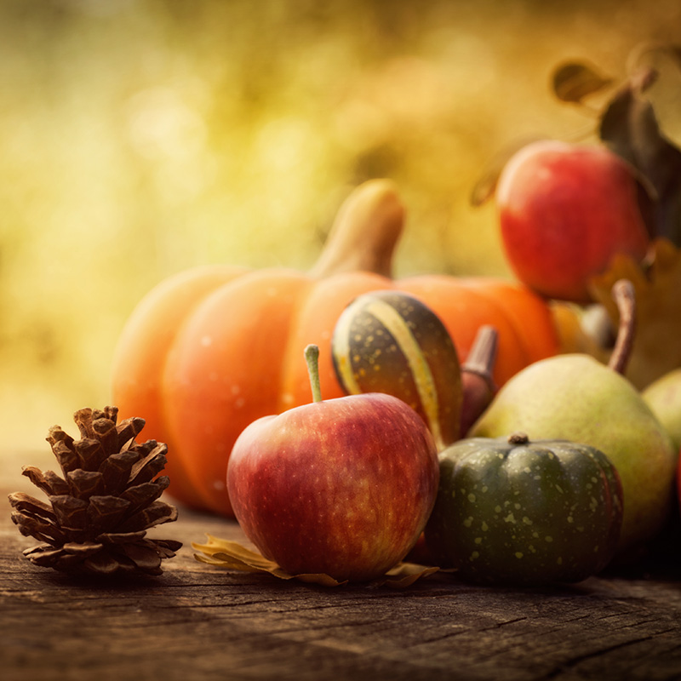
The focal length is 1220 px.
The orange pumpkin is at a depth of 22 in.
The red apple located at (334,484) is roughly 3 in across.
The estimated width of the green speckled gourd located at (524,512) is 3 in.
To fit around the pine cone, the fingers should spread 2 in.
